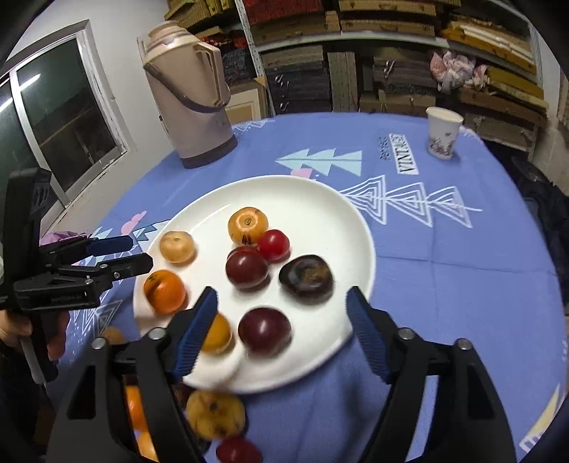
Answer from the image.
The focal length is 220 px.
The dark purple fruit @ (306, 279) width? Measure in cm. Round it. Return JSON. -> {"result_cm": 4}
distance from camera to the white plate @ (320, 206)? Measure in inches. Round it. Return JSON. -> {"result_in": 10}
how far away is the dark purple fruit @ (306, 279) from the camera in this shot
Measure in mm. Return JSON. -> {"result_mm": 178}
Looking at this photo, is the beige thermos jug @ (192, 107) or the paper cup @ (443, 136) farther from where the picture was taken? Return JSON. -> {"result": "beige thermos jug"}
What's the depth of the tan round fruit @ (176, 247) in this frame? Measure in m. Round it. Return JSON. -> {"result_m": 0.23}
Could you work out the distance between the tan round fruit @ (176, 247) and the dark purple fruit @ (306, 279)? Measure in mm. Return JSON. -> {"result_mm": 153}
